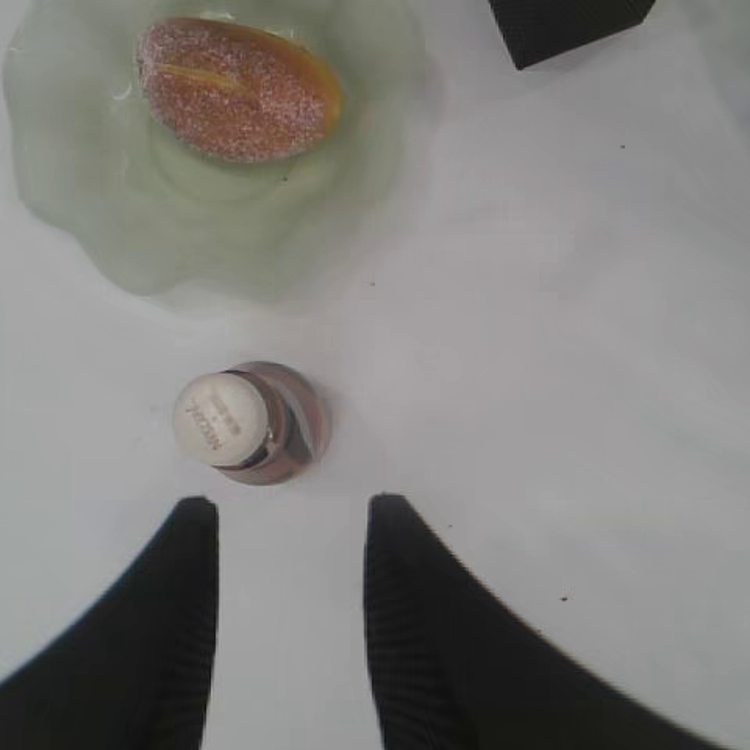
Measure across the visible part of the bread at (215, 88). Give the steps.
True size ≈ 10.7 cm
Edge pixels: (140, 74), (339, 113)
Size in the image = √((339 - 140)² + (113 - 74)²) = 203 px
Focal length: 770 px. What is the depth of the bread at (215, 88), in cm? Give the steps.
Depth = focal length · true size / size in the image = 770 · 10.7 / 203 = 40.6 cm
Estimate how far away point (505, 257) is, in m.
0.416
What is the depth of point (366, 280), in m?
0.426
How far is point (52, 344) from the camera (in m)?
0.447
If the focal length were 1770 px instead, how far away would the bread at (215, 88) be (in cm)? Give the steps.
Depth = focal length · true size / size in the image = 1770 · 10.7 / 203 = 93.3 cm
